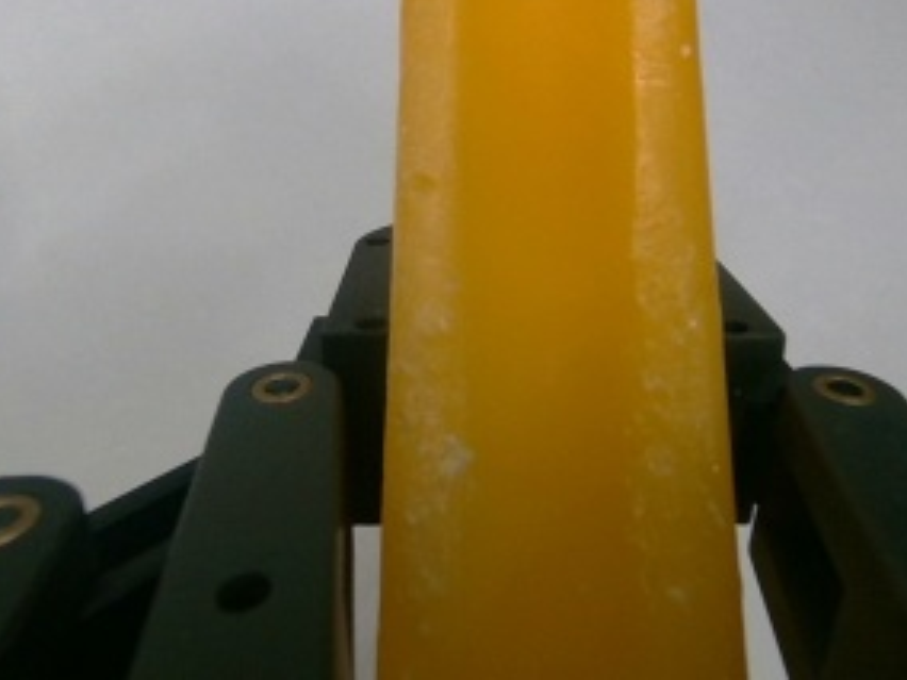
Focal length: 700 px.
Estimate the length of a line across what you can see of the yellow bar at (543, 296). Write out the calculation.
Actual size ≈ 3.5 cm
Opposite edges: (394, 296), (716, 296)
Size in the image = 716 - 394 = 322 px
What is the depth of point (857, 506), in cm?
6.0
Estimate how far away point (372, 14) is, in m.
0.244
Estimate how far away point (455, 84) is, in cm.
7.8
